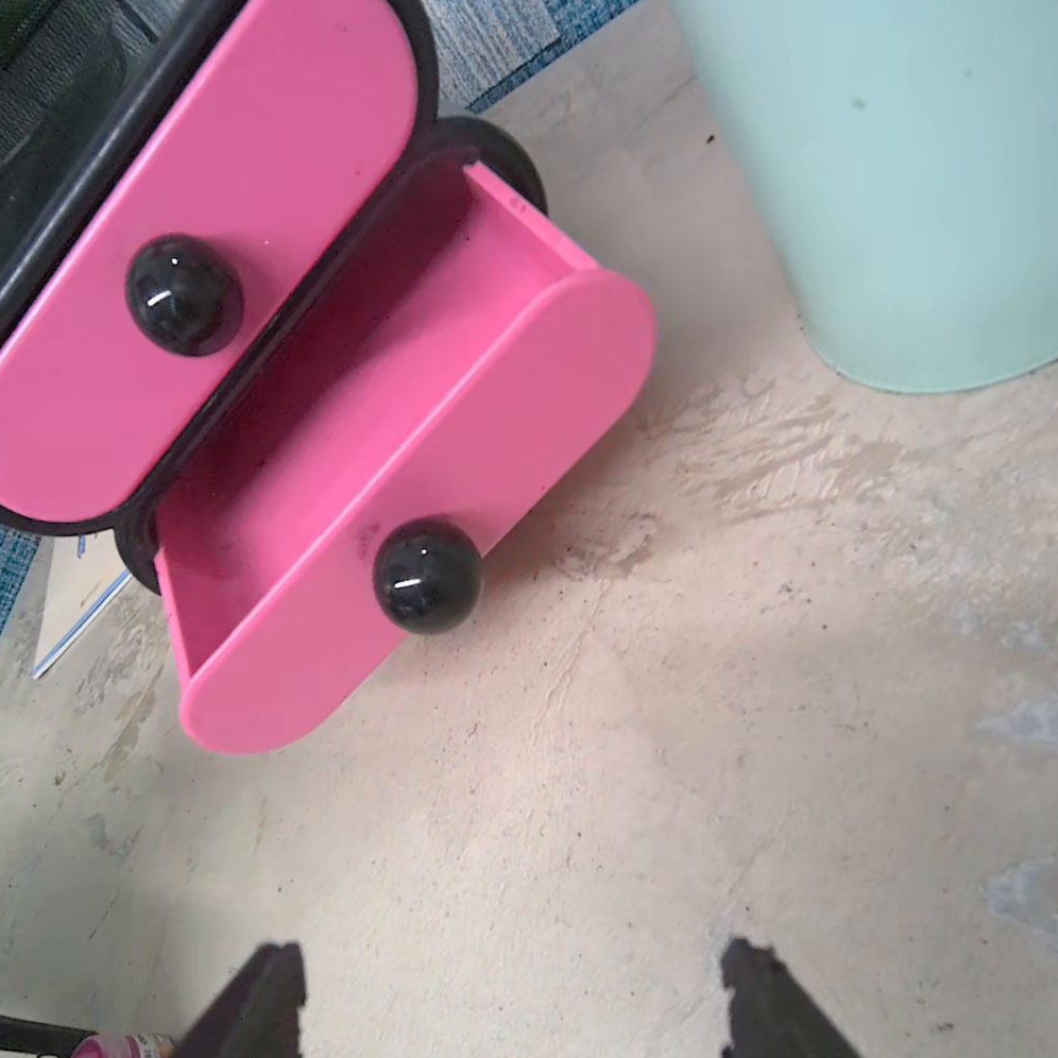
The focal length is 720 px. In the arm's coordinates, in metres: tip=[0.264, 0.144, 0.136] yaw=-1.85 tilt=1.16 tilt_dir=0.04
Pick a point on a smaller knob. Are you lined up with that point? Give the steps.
Smaller knob: at (426, 568)
Where the gripper would land if lowered straight down: (805, 1050)
Error right in the picture ≈ -0.046 m
Error up in the picture ≈ 0.097 m
Picture right, in the arm's axes = (cos(yaw), sin(yaw)) = (cos(-1.85), sin(-1.85)) = (-0.276, -0.961)
Picture up, in the arm's axes = (-sin(yaw), cos(yaw)) = (0.961, -0.276)
Move = error right * picture right + error up * picture up = -0.046 * (-0.276, -0.961) + 0.097 * (0.961, -0.276) = (0.106, 0.017) m
Target = tip + move = (0.264, 0.144) + (0.106, 0.017) = (0.370, 0.161) m
Length of the move = sqrt(0.106^2 + 0.017^2) = 0.107 m
Lined up (within 0.02 m)? 0.107 >= 0.02, so no
